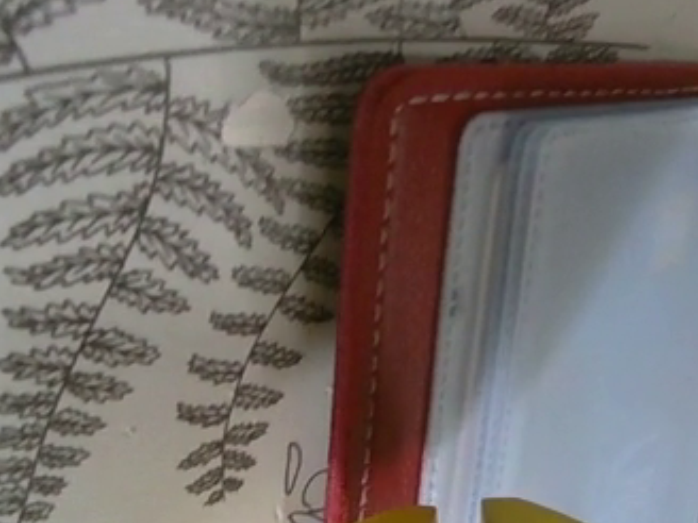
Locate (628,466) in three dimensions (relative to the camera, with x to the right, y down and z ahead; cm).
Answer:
(4.2, 3.1, 12.1)

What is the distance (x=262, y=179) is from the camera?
0.084 m

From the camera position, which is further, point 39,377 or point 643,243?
point 643,243

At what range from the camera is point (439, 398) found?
3.79 inches

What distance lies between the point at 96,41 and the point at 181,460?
44 mm

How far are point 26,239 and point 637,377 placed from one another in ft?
0.268

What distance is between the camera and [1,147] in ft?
0.232

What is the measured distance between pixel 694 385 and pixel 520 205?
0.183 feet

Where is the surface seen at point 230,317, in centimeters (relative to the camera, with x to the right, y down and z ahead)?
(-1.2, 0.6, 8.8)

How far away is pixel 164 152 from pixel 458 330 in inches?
1.49

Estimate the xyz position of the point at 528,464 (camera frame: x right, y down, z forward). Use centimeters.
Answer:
(2.4, 2.7, 10.7)

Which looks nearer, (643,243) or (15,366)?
(15,366)

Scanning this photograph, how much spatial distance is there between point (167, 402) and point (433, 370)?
0.029m

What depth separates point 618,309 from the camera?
10.7cm

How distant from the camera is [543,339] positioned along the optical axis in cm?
10.0

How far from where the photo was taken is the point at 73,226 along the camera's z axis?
76 mm

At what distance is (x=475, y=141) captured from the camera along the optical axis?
87mm

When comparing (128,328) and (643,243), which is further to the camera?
(643,243)

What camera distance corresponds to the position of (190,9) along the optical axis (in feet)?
0.245

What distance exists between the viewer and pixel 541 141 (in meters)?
0.087
